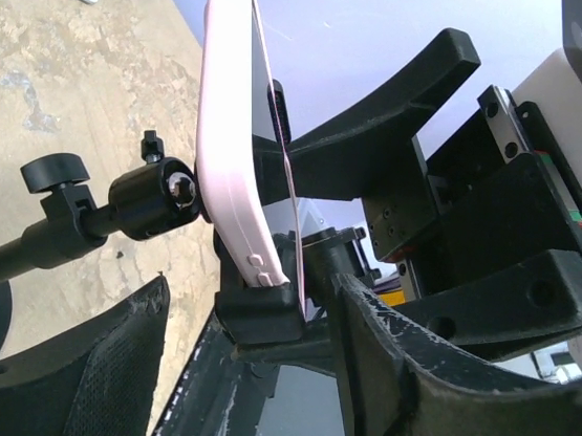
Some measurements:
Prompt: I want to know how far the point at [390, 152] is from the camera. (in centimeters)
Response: About 21.4 cm.

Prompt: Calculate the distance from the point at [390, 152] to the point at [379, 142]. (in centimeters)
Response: About 1.2 cm.

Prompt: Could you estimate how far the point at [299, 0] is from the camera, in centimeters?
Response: About 65.6 cm.

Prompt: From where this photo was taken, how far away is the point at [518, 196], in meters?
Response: About 0.157 m.

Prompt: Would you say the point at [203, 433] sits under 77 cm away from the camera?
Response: Yep.

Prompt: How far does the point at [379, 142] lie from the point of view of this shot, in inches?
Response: About 8.0 in.

